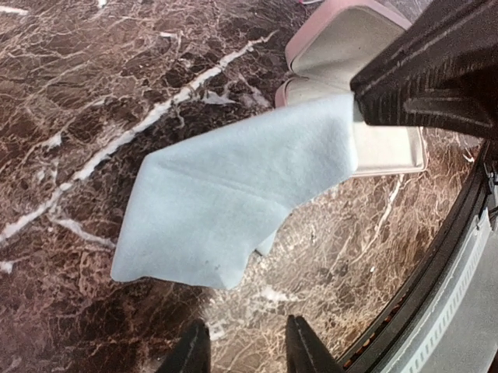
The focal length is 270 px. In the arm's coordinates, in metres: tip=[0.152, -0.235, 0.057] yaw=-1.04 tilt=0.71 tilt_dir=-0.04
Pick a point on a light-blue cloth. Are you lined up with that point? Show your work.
Light-blue cloth: at (213, 194)
Where the gripper would land if it went straight down: (210, 300)
Offset right in the image ≈ -0.009 m
Offset up in the image ≈ 0.053 m
Image right, in the arm's axes = (cos(yaw), sin(yaw)) = (cos(-1.04), sin(-1.04)) = (0.506, -0.862)
Image up, in the arm's axes = (-sin(yaw), cos(yaw)) = (0.862, 0.506)
Move = offset right × image right + offset up × image up = -0.009 × (0.506, -0.862) + 0.053 × (0.862, 0.506) = (0.041, 0.035) m
Target = tip + move = (0.152, -0.235) + (0.041, 0.035) = (0.193, -0.200) m
Length of the move = √(0.041² + 0.035²) = 0.054 m
Lined up (within 0.02 m)? 0.054 ≥ 0.02, so no
